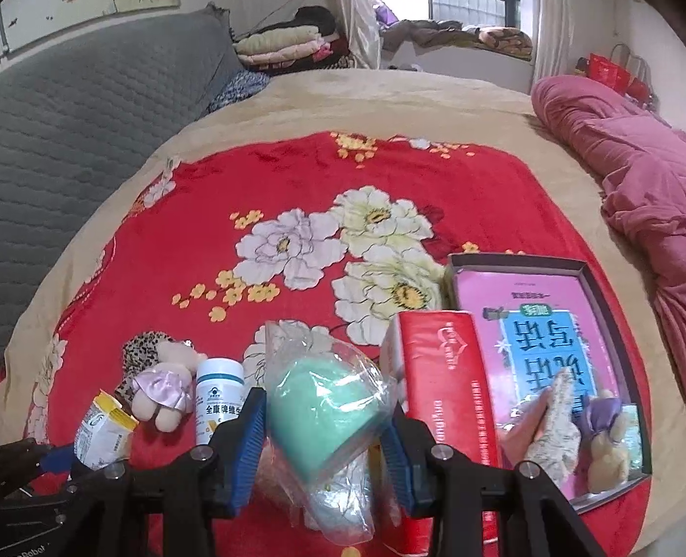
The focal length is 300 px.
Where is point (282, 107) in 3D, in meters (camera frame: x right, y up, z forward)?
(-0.198, 0.606, 0.924)

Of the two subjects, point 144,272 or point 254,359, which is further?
point 144,272

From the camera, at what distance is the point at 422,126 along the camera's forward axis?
28.50 inches

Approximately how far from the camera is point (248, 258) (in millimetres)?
409

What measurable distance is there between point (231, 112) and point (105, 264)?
0.802m

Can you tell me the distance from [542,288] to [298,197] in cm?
39.9

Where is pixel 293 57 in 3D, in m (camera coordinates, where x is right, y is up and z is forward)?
(-0.260, 1.324, 1.419)

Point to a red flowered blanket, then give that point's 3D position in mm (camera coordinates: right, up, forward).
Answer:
[277, 180], at (-120, 188, 541)

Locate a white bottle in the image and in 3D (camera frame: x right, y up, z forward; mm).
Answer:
(218, 396), at (-109, -102, 234)

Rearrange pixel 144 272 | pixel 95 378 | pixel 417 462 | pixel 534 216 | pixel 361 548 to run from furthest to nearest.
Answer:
1. pixel 534 216
2. pixel 144 272
3. pixel 95 378
4. pixel 361 548
5. pixel 417 462

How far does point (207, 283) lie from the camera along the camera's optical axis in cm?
38.1

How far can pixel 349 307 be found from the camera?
1.098 feet

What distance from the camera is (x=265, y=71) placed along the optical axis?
1468 millimetres

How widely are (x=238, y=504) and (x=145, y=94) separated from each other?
121.0cm

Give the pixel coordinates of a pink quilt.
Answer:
[661, 204]

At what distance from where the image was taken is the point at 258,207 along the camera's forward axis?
490 millimetres

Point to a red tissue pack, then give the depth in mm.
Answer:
[444, 396], 184 mm

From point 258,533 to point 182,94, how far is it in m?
1.383

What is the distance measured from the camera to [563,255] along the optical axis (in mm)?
380

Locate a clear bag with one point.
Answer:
(326,416)

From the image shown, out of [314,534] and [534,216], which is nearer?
[314,534]

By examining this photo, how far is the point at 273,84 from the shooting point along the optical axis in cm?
124.5

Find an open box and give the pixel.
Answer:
(592, 288)
